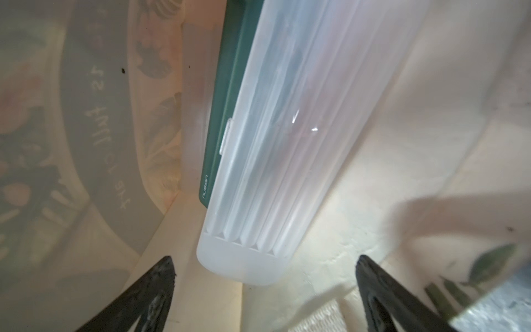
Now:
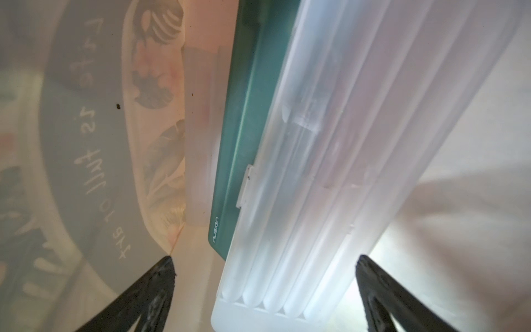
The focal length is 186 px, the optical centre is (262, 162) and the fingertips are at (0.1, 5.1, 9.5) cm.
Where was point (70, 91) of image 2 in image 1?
[86, 49]
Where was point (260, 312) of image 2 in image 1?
[237, 246]
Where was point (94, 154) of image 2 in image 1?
[101, 110]
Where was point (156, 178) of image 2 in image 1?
[154, 144]
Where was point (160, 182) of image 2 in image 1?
[158, 148]
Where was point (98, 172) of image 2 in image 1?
[104, 127]
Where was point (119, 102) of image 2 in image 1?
[124, 67]
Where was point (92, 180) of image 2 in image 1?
[99, 133]
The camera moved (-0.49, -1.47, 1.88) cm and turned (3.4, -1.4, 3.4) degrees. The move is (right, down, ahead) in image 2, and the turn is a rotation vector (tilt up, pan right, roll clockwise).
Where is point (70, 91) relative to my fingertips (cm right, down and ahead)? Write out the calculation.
Same point in image 1: (86, 49)
Lens distortion: small
Without the rotation = (86, 49) rotated by (-3.4, 1.4, -3.4) degrees = (94, 76)
Disparity in x = 94 - 70 = 24 px
Pixels from centre = 94 - 262 = -168 px
Depth = (focal length · move right - pixels from centre · move ahead) / disparity = (186 · (-0.49) - (-168) · 1.88) / 24 = (-91.14 - (-315.84)) / 24 = 224.7 / 24 = 9.4 cm
Right of the camera ≈ -9.7 cm
Down from the camera ≈ -3.3 cm
From the fingertips = (right, down, depth) - fingertips = (-9.7, -3.3, 9.4) - (0.1, 5.1, 9.5) = (-9.8, -8.4, -0.1) cm
Between the fingers? no
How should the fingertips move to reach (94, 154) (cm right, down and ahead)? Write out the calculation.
Same point in image 1: (101, 110)
Lens distortion: small, but non-square pixels can throw off triangulation
Depth by eye ≈ 11.7 cm
Right of the camera = (x - centre x) · depth / focal length = (94 - 262) · 11.7 / 186 = -10.6 cm
Down from the camera = (y - centre y) · depth / focal length = (154 - 162) · 11.7 / 186 = -0.5 cm
From the fingertips = (right, down, depth) - fingertips = (-10.6, -0.5, 11.7) - (0.1, 5.1, 9.5) = (-10.7, -5.6, 2.2) cm
Between the fingers? no
